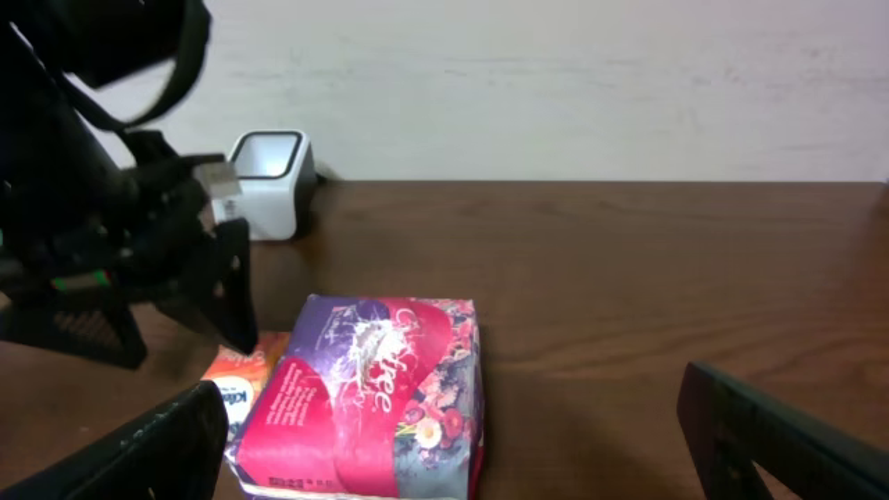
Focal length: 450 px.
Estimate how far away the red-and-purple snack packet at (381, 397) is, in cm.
23.5
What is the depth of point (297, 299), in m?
0.396
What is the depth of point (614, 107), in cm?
53.3
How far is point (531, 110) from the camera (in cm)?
54.1
